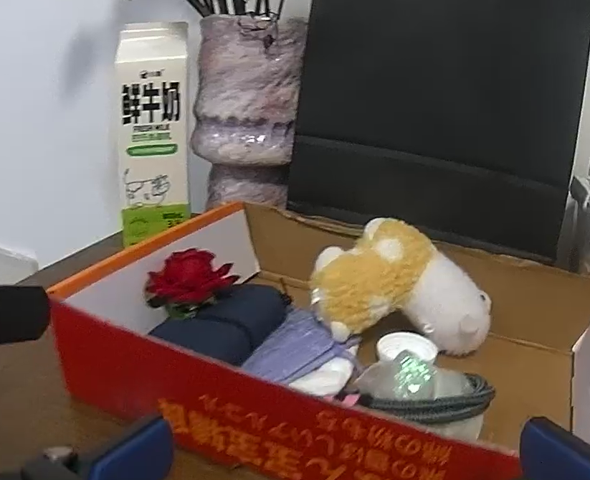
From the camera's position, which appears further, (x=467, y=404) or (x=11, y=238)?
(x=11, y=238)

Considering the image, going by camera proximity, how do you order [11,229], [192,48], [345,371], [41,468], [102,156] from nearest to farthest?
[41,468], [345,371], [192,48], [102,156], [11,229]

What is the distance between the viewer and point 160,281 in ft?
1.181

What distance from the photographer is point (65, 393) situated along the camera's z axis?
316mm

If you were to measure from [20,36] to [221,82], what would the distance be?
20.29 inches

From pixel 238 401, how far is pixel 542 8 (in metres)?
0.363

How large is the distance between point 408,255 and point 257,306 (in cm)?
11.3

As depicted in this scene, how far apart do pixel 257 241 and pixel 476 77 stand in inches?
9.45

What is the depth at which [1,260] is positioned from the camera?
3.072 feet

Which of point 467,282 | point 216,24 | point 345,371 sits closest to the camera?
point 345,371

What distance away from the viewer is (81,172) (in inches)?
30.84

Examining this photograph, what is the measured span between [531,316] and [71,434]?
341mm

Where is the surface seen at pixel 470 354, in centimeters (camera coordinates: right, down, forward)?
(13.2, 8.6, 38.0)

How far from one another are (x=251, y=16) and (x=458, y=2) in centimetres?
18.8

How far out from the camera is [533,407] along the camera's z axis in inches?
12.55

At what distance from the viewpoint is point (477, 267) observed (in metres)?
0.396

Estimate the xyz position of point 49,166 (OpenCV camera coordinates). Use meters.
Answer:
(-0.406, -0.128, 0.811)

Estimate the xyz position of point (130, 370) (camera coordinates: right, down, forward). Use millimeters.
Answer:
(-89, 68, 270)

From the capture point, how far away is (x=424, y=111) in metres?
0.440

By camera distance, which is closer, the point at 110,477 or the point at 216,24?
the point at 110,477

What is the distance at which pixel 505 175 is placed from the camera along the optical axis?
0.417 meters

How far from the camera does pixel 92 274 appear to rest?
0.322m

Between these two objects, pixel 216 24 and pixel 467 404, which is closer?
pixel 467 404
